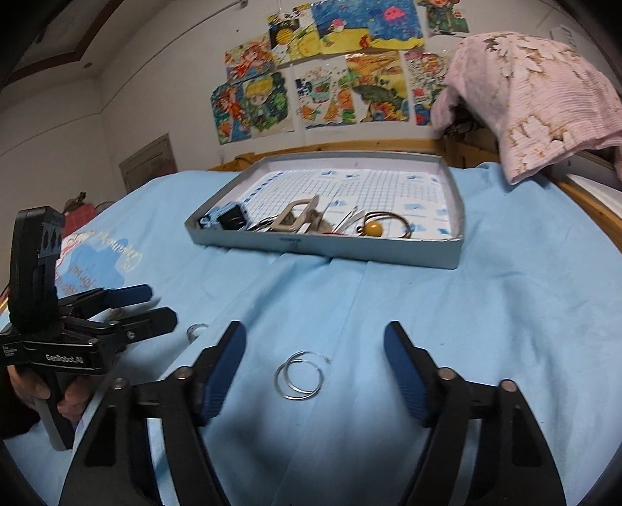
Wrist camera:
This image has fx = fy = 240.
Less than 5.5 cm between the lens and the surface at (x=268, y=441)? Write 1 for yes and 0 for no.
0
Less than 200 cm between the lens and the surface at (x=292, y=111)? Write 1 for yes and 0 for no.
1
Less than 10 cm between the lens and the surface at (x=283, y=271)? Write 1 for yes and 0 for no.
0
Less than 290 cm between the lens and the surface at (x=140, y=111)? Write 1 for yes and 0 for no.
1
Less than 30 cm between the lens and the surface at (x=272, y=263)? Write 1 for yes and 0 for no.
1
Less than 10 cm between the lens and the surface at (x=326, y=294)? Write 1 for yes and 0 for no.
0
